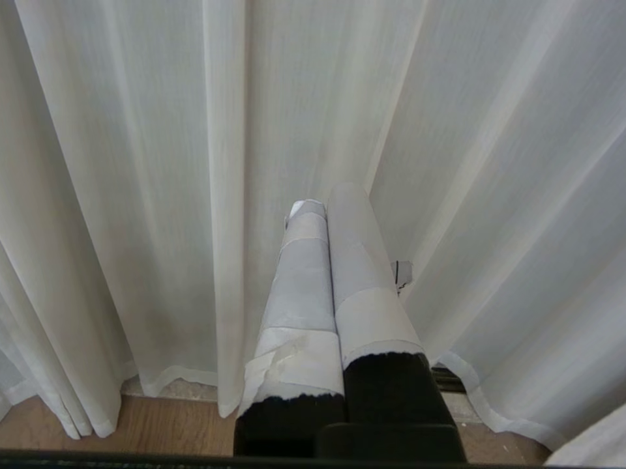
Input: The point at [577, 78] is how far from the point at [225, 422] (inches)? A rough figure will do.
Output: 38 inches
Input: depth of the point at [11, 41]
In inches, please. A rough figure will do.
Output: 18 inches
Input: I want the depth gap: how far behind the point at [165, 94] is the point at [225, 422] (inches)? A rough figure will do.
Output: 22 inches
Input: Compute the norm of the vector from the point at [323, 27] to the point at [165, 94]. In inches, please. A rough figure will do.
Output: 7 inches
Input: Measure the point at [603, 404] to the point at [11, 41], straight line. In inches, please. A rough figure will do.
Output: 46 inches
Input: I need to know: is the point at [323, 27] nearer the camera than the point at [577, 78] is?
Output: yes
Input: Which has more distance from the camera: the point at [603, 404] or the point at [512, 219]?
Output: the point at [603, 404]
